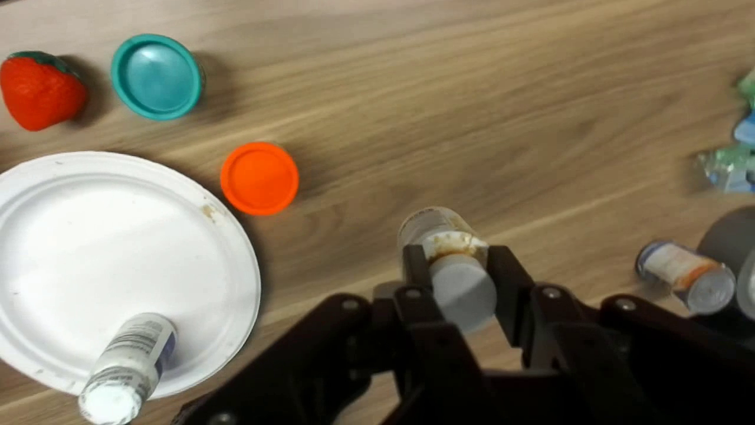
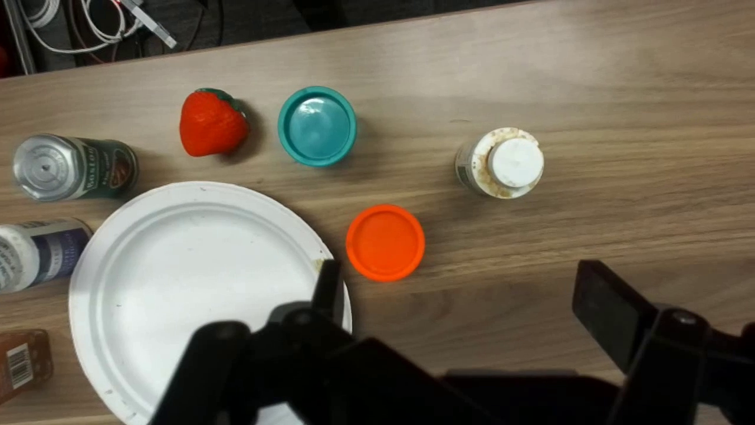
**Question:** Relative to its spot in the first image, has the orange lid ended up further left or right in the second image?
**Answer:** right

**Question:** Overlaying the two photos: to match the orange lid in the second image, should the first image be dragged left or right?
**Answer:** right

